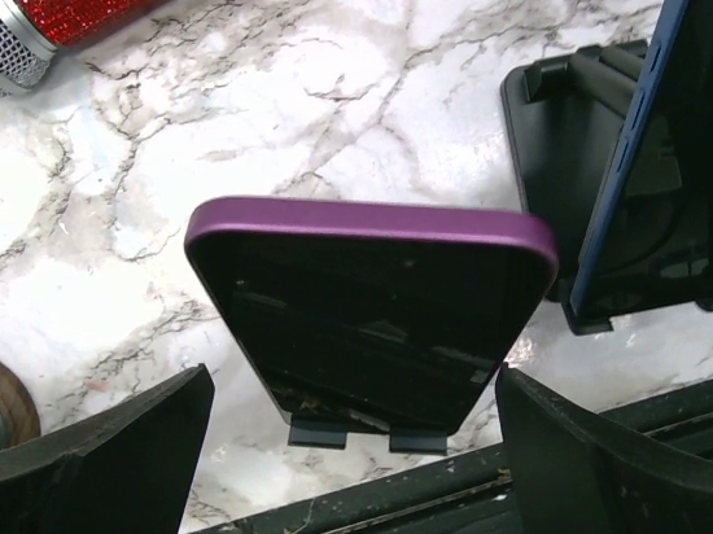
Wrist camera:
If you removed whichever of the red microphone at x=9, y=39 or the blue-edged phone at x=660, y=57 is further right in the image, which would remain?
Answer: the red microphone
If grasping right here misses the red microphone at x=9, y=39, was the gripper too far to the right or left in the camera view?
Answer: right
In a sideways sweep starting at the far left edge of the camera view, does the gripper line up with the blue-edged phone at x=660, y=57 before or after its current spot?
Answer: after
